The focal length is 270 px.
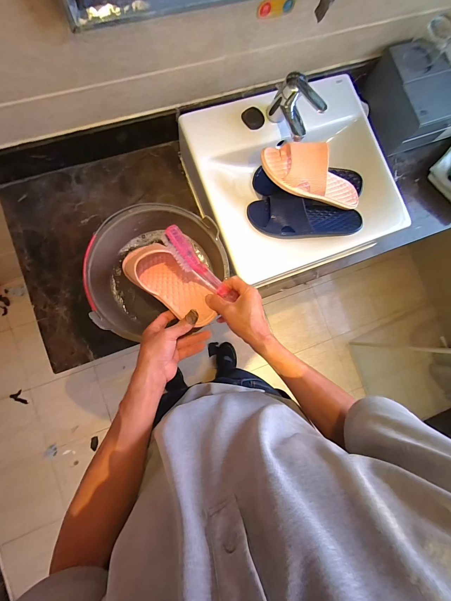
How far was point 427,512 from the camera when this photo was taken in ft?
0.621

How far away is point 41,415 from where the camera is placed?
1.314 metres

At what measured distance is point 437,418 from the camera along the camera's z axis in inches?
55.42

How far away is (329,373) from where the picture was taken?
1405mm

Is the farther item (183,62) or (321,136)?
(321,136)

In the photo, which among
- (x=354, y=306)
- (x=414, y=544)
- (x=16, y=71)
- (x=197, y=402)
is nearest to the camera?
(x=414, y=544)

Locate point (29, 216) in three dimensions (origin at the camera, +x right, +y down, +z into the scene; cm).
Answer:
(-51.1, -21.8, 69.3)

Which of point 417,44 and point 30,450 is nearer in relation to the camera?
point 417,44

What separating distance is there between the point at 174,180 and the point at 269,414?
65.2 cm

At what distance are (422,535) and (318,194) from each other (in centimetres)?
57.4

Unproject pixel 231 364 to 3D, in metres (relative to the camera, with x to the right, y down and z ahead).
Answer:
(0.029, 0.314, 1.309)

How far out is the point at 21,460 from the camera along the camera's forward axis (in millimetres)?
1259

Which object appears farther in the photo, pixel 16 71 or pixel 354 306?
pixel 354 306

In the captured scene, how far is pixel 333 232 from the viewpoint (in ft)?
2.128

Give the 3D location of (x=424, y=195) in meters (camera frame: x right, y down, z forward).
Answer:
(0.579, -0.307, 0.775)

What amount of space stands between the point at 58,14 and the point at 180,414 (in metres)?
0.614

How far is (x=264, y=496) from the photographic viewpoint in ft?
0.696

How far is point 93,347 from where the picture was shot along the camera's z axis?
69.1 cm

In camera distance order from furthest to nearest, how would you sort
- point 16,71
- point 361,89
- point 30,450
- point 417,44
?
point 30,450 → point 361,89 → point 417,44 → point 16,71

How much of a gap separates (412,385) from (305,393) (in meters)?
1.369

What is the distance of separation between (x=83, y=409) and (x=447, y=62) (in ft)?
5.914

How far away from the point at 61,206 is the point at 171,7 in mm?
496

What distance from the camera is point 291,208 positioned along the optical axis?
62.2 cm
